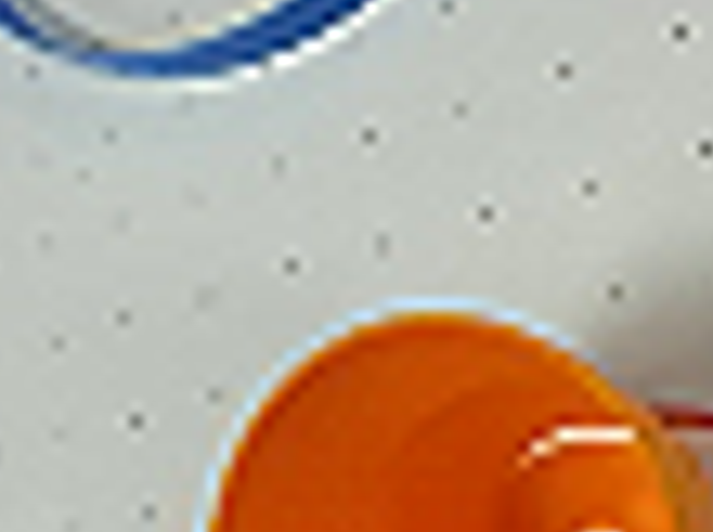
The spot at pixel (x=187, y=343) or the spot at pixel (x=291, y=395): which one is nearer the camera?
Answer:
The spot at pixel (x=291, y=395), it seems.
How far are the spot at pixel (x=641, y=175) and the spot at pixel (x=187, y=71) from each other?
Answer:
Around 12.3 cm.
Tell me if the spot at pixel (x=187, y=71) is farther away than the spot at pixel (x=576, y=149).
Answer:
yes
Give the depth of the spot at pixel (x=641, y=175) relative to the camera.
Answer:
It's about 23.9 cm away.
